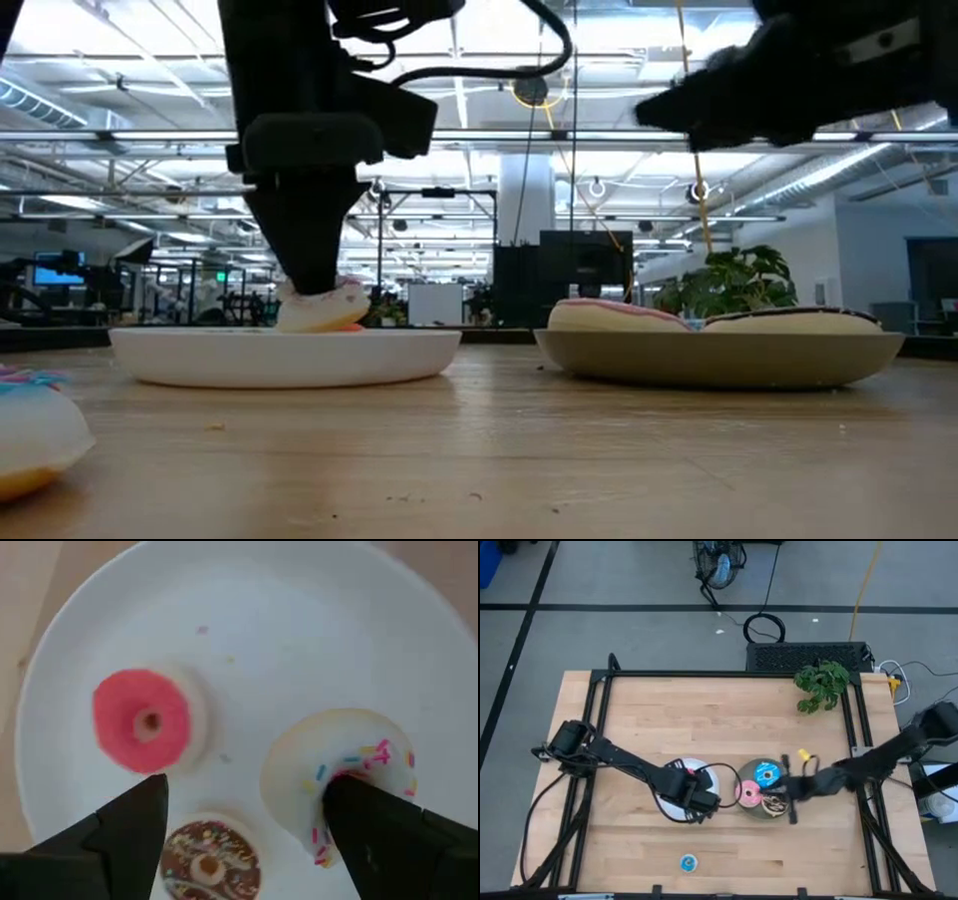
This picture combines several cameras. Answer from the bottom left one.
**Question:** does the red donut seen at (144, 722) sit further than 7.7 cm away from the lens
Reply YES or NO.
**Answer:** YES

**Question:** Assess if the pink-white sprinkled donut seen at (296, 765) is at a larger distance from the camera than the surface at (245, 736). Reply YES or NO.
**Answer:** NO

